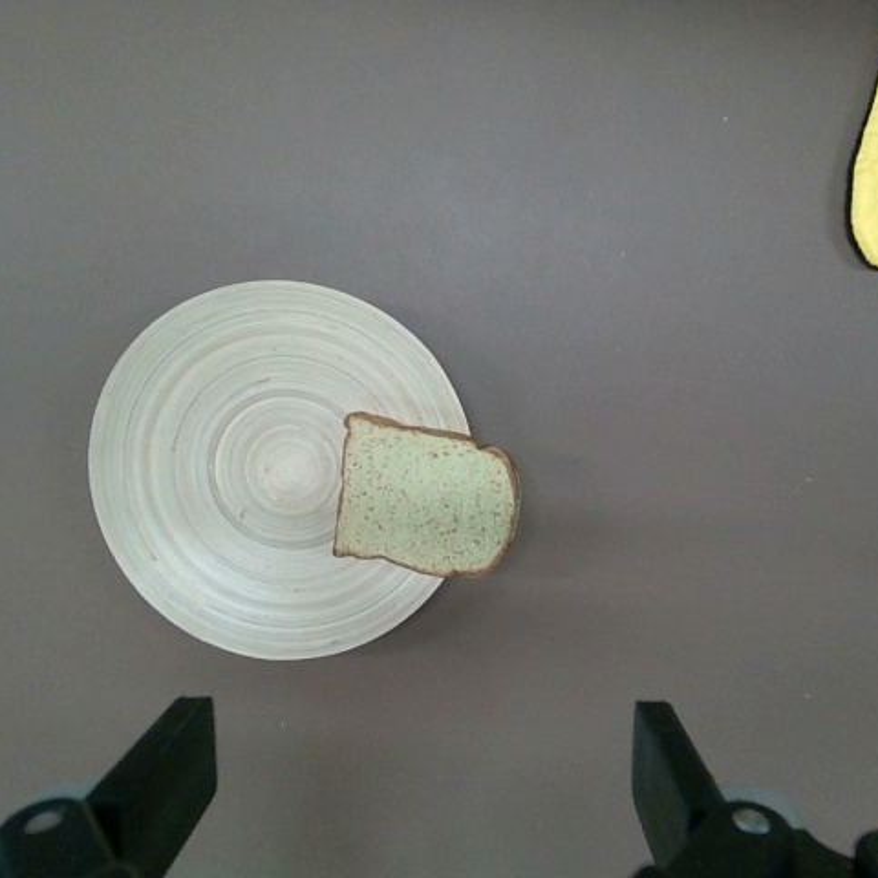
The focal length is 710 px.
end effector tip to the bread at x=427, y=494 distance (inches):
15
